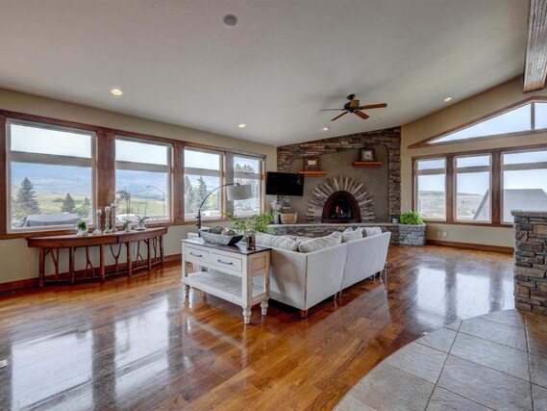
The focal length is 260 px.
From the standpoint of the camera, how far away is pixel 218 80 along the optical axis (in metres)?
4.01

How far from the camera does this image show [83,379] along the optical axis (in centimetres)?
188

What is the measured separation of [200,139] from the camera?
6102 mm

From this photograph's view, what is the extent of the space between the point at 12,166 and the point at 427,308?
5943mm

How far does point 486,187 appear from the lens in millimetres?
6313

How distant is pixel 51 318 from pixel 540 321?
199 inches

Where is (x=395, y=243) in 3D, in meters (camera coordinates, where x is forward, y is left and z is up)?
(7.08, -3.37, -1.03)

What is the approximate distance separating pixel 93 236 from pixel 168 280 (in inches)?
53.1

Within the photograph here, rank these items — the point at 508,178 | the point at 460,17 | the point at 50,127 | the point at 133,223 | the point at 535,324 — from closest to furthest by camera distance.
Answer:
the point at 535,324 → the point at 460,17 → the point at 50,127 → the point at 133,223 → the point at 508,178

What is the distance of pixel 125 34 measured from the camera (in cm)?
286

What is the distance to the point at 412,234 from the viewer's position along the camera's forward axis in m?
6.84

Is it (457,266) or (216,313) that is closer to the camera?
(216,313)

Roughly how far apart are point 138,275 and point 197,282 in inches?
72.4

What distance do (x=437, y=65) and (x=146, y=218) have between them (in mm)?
6071

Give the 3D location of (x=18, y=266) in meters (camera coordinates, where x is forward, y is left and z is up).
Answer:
(3.82, 3.70, -0.88)

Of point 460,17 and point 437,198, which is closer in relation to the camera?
point 460,17

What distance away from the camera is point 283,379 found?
1869 mm

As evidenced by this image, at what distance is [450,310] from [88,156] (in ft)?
19.2

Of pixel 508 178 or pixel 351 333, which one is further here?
pixel 508 178

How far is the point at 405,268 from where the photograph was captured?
187 inches

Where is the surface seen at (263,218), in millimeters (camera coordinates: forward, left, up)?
(3119, 112, -161)

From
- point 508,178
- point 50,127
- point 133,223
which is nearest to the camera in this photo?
point 50,127

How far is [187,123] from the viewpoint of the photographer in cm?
560
